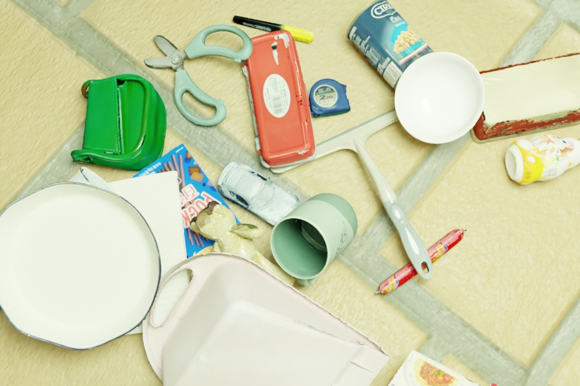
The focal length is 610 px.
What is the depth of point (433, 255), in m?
0.82
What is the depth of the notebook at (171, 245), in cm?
81.4
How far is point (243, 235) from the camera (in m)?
0.76
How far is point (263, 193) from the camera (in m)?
0.82
